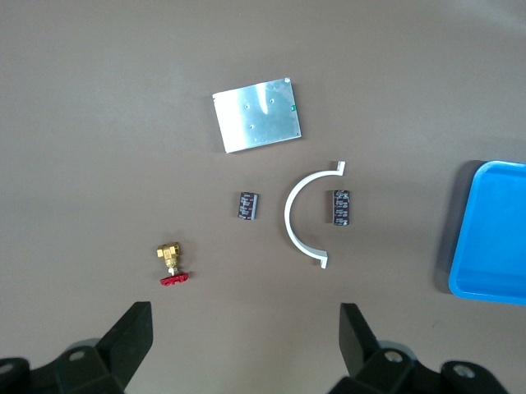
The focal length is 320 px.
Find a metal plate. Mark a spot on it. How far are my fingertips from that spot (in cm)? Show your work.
Where the fingertips would meet: pixel (245, 320), depth ≈ 16.4 cm
Metal plate: pixel (256, 114), depth ≈ 52.6 cm
Forward = object depth − fingertip depth = 52.6 − 16.4 = 36.2 cm
Right of the fingertips ≈ -0.4 cm
Down from the fingertips ≈ -20.4 cm
Total distance = √(forward² + right² + down²) = √(36.2² + (-0.4)² + (-20.4)²) = 41.6 cm
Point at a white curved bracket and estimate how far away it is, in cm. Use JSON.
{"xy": [316, 254], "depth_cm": 58.8}
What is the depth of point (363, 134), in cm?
57.3
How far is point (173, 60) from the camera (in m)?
0.55
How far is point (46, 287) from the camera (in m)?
0.62
